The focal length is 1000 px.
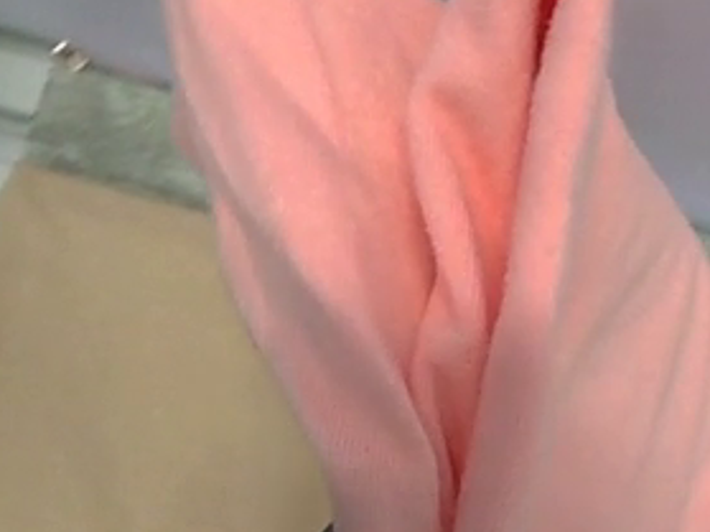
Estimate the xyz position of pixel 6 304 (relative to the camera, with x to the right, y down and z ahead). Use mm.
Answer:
(-100, 12, 303)

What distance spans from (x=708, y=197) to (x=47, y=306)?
0.21 m

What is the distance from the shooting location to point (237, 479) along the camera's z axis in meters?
0.29

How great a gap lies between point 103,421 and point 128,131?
101 millimetres

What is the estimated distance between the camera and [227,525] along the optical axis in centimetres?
28.9

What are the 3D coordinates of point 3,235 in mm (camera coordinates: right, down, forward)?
(-102, -8, 308)

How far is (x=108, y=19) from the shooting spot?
0.34 m

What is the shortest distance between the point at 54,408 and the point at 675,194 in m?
0.21

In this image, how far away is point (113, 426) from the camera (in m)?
0.30

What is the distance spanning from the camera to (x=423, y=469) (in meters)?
0.11

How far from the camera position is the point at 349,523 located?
109mm

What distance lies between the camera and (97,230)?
12.33 inches

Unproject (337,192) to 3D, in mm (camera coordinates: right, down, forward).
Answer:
(-2, -9, 125)

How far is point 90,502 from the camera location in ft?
0.95

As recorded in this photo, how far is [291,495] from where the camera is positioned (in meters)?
0.29
